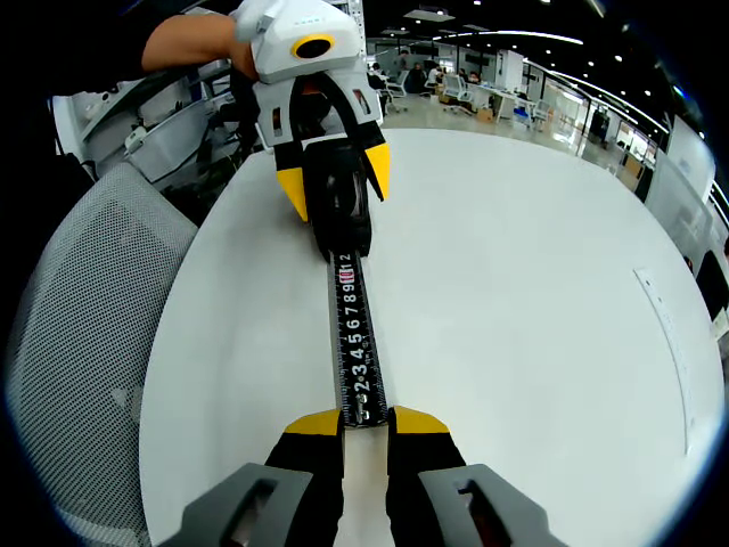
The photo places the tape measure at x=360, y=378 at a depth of 13 cm.
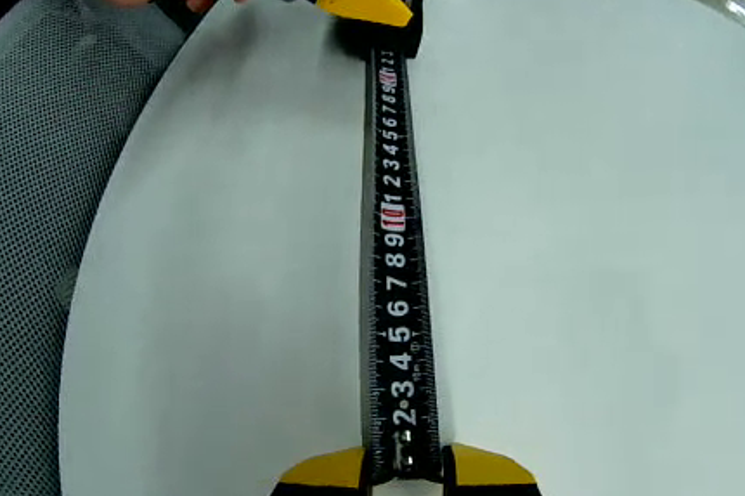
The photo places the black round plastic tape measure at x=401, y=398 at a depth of 11 cm.
